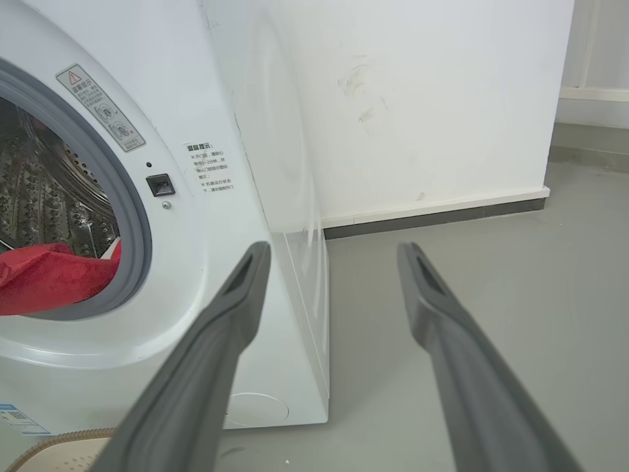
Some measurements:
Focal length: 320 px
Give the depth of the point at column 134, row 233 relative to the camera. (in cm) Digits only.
37.2

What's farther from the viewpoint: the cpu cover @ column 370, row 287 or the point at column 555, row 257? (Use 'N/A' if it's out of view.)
N/A

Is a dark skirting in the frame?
yep

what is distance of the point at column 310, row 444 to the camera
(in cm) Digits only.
56.6

